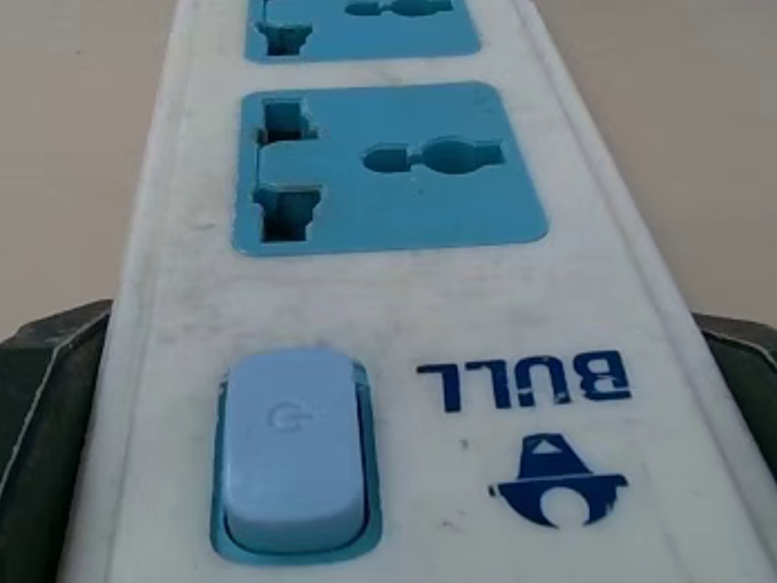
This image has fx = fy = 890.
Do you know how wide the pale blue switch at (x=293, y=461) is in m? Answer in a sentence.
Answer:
A grasp on the pale blue switch at (x=293, y=461) requires a jaw opening of about 0.011 meters.
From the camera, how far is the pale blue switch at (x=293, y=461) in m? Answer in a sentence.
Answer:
The picture puts the pale blue switch at (x=293, y=461) at a depth of 0.068 meters.
